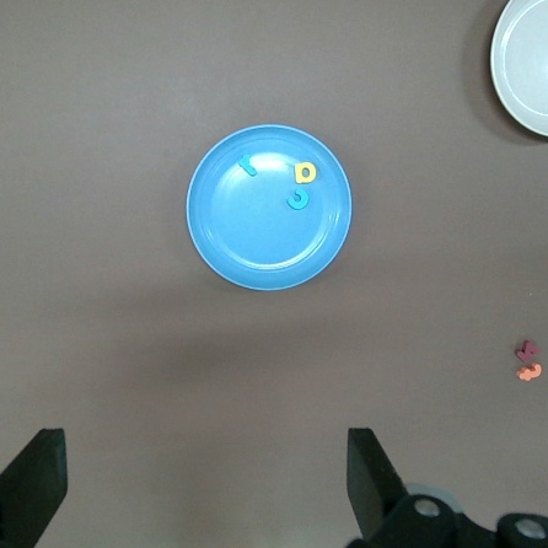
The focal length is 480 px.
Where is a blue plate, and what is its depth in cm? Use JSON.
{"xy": [268, 207], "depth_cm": 58.5}
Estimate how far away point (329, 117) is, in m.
0.577
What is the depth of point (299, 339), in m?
0.623
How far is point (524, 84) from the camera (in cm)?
57.2
